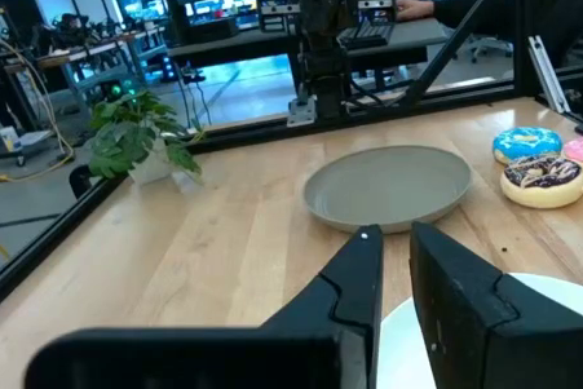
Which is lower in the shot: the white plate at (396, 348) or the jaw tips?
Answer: The white plate at (396, 348).
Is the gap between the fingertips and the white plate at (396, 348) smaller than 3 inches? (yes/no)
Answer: No.
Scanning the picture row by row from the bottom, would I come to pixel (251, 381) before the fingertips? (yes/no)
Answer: Yes.
